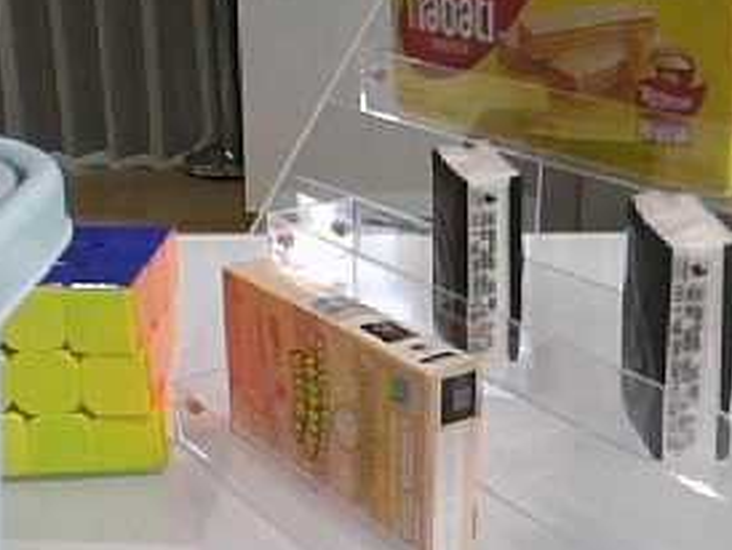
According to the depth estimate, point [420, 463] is 0.480 m from the camera.
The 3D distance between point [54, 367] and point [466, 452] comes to 0.187 m.
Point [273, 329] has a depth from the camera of 0.551 m.
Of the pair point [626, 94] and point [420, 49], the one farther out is point [420, 49].
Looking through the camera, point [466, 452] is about 0.482 m away.
